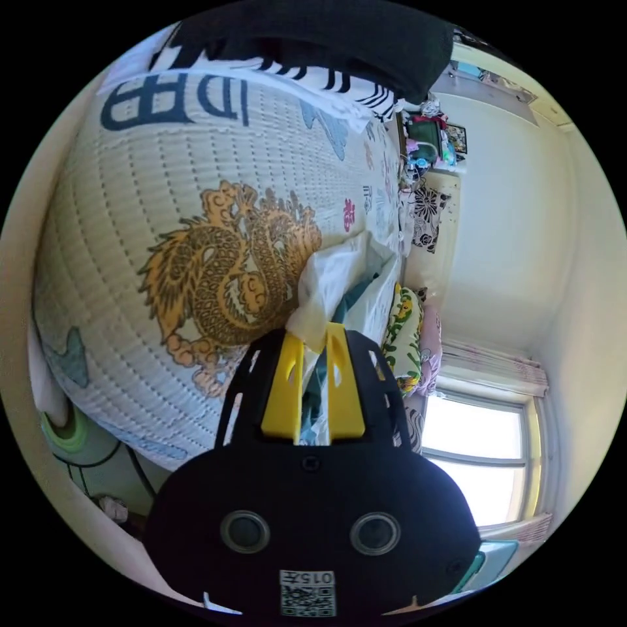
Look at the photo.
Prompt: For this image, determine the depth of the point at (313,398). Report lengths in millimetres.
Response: 187 millimetres

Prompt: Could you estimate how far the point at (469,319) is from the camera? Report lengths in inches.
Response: 78.4 inches

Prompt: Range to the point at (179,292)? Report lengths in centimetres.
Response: 7.2 centimetres

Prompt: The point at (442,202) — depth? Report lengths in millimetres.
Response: 1384 millimetres

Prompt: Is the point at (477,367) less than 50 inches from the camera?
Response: no

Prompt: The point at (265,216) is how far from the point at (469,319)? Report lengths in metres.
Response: 2.816 metres

